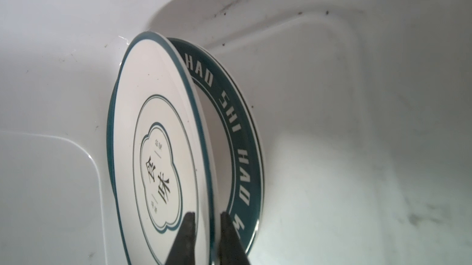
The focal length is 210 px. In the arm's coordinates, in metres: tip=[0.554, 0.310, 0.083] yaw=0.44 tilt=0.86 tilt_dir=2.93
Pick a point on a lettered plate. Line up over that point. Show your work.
Lettered plate: at (244, 153)
Going straight down, the gripper lands at: (241, 198)
Offset right in the picture ≈ 0.002 m
Offset up in the picture ≈ 0.026 m
Picture right, in the arm's axes = (cos(yaw), sin(yaw)) = (cos(0.44), sin(0.44)) = (0.905, 0.426)
Picture up, in the arm's axes = (-sin(yaw), cos(yaw)) = (-0.426, 0.905)
Move = offset right × picture right + offset up × picture up = 0.002 × (0.905, 0.426) + 0.026 × (-0.426, 0.905) = (-0.009, 0.024) m
Goal = tip + move = (0.554, 0.310) + (-0.009, 0.024) = (0.545, 0.334) m
Length of the move = √((-0.009)² + 0.024²) = 0.026 m
Already lined up (within 0.02 m)? 0.026 ≥ 0.02, so no
